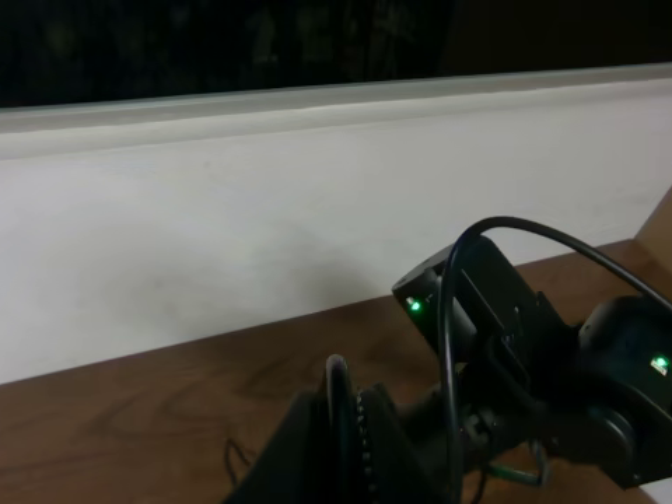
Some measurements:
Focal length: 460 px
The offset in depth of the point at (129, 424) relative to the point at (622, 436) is 0.41 meters.
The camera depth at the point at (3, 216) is 0.47 meters.
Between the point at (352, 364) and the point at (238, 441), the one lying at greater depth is the point at (352, 364).
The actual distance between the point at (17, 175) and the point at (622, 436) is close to 0.53 meters.
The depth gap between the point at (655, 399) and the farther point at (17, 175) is 0.24 meters.
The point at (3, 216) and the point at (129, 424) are 0.32 meters apart.
